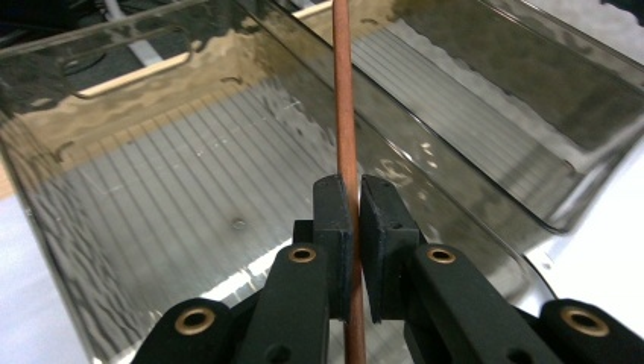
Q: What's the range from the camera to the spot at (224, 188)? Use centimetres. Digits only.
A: 23.2
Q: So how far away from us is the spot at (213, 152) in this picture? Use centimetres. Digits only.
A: 24.7
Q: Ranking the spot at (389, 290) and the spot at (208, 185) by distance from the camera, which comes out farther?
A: spot at (208, 185)
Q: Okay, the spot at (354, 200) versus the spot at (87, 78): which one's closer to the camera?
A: spot at (354, 200)
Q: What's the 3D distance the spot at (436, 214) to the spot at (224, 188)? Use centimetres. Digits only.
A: 14.2
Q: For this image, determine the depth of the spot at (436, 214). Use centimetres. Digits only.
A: 17.3
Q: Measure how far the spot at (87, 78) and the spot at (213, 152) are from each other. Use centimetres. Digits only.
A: 9.3
